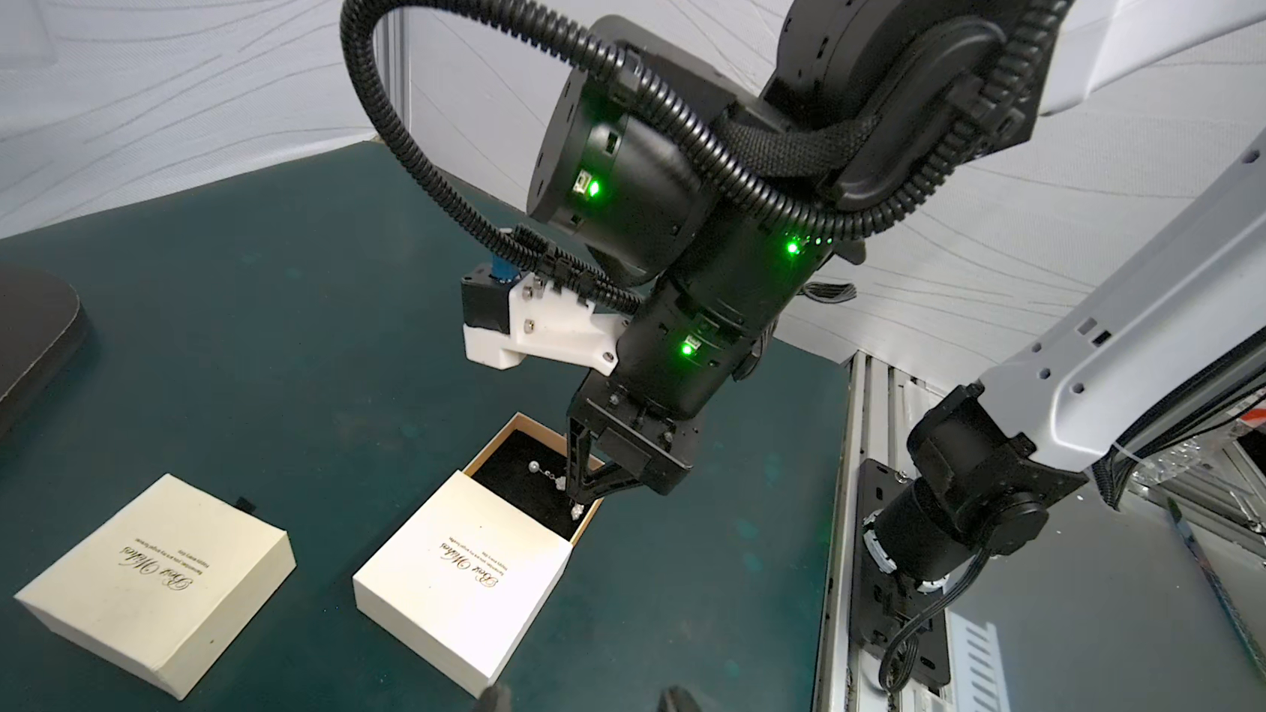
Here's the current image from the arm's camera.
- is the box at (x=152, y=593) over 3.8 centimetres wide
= yes
